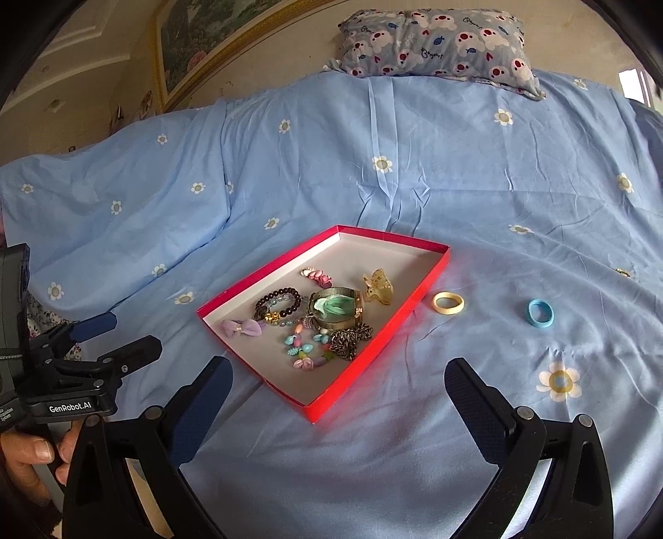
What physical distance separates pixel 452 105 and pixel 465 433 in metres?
0.623

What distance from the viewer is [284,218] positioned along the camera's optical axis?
2.138 feet

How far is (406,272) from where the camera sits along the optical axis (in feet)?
1.117

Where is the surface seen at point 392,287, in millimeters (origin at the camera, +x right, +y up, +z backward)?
(63, -3, -287)

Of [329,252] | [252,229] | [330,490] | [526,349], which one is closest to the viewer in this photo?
[330,490]

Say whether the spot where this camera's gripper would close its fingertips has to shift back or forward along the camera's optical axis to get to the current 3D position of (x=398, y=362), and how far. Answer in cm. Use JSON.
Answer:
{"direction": "forward", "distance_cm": 8.3}

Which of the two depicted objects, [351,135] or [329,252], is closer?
[329,252]

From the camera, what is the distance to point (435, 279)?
30.9 cm

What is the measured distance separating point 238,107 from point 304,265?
2.814ft

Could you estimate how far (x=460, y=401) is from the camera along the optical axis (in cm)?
8.6

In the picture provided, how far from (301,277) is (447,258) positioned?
0.694 feet

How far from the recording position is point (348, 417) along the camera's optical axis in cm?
17.6

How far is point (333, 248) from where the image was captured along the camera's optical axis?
0.439 m

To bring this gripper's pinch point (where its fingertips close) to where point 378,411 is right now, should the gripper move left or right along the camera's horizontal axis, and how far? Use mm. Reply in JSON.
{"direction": "right", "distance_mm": 30}

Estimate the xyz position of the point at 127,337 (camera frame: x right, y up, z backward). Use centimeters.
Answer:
(-40.6, -10.3, -36.3)

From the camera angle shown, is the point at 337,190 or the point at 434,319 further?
the point at 337,190

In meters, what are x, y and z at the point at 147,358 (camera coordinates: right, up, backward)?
(-0.131, -0.052, -0.136)

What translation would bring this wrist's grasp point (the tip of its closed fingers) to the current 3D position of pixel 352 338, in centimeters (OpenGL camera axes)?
(1.4, -1.6, -11.7)

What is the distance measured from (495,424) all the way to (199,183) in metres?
0.947

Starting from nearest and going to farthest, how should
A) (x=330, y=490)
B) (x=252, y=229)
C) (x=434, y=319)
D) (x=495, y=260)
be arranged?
(x=330, y=490), (x=434, y=319), (x=495, y=260), (x=252, y=229)

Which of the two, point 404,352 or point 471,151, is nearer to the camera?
point 404,352

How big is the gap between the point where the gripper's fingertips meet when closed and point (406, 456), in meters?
0.087

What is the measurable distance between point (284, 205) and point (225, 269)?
259 mm

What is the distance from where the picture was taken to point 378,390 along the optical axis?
0.192 m

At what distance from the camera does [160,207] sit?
0.646 m

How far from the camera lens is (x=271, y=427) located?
178 mm

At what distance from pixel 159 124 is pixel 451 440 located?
1.179 metres
